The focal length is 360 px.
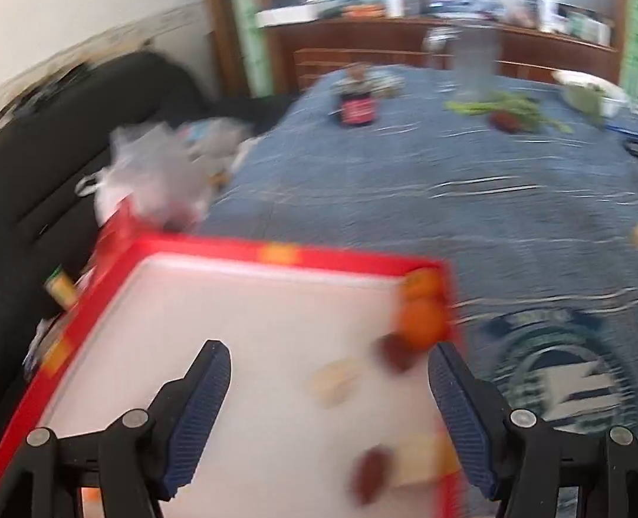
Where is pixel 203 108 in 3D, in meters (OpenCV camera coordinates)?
(-0.438, -0.565, 1.241)

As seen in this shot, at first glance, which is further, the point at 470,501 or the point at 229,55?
the point at 229,55

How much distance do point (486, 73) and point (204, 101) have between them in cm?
108.6

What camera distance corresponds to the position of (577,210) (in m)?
0.307

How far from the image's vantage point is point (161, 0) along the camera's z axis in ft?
3.789

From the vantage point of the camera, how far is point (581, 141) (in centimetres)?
41.4

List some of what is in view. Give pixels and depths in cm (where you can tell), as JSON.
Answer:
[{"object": "red-rimmed white tray", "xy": [265, 422], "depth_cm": 19.5}, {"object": "blue tablecloth", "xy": [539, 217], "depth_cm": 30.8}, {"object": "red jar", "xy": [357, 108], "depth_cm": 48.2}, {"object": "orange fruit", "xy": [421, 320], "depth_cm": 21.4}, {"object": "clear container", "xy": [474, 64]}, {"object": "plastic bag", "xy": [156, 170], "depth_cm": 68.5}]

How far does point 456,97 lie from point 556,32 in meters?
0.677

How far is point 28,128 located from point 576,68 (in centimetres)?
158.1

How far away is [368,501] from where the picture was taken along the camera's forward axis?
0.156 m

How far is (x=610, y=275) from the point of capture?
24.3 cm

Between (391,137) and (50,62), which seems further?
(50,62)

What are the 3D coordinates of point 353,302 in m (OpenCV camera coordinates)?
(0.025, 0.031, 0.262)

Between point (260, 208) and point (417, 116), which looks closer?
point (260, 208)

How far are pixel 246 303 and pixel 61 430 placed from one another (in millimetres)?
171

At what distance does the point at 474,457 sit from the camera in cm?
6.9

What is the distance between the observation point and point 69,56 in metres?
0.902

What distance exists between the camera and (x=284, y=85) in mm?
1317
